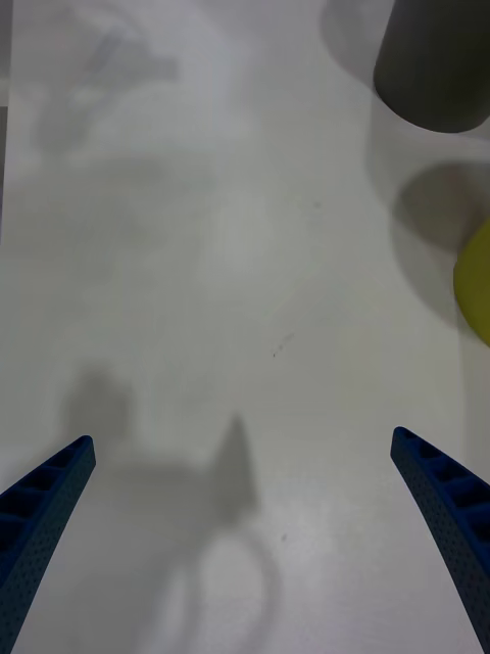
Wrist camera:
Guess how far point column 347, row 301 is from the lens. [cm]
37.8cm

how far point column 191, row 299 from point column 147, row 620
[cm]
23.9cm

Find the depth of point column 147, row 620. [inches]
10.4in

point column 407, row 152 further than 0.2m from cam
yes

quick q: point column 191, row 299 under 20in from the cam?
yes

